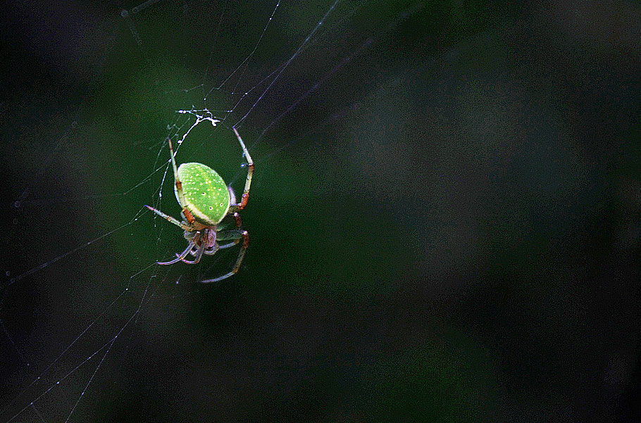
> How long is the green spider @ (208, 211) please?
0.7 inches.
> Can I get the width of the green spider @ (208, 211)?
0.5 inches.
